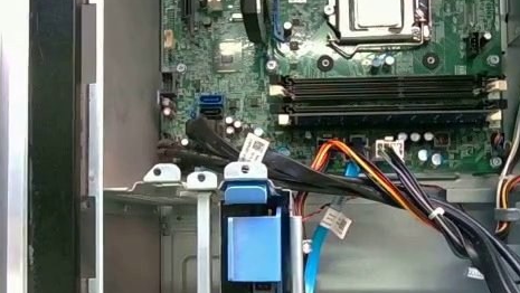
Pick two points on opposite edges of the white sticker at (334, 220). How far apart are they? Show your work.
Real size ≈ 1.8 cm
Endpoints: (324, 214), (347, 230)
Size in pixels = √((347 − 324)² + (230 − 214)²) = 28 px
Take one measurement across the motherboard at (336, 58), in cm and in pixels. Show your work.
Real size ≈ 24.5 cm
Endpoints: (162, 58), (502, 58)
Size in pixels = 502 − 162 = 340 px
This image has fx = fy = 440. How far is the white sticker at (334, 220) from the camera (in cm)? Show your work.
Depth = focal length × real size ÷ size in pixels = 440 × 1.8 ÷ 28 = 28.3 cm
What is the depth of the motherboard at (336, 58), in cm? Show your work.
Depth = focal length × real size ÷ size in pixels = 440 × 24.5 ÷ 340 = 31.7 cm
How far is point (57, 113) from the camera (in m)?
0.166
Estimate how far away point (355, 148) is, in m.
0.281
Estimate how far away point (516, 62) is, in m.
0.321
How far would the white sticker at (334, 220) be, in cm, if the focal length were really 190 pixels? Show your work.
Depth = focal length × real size ÷ size in pixels = 190 × 1.8 ÷ 28 = 12.2 cm
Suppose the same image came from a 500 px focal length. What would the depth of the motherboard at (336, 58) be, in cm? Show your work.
Depth = focal length × real size ÷ size in pixels = 500 × 24.5 ÷ 340 = 36.0 cm
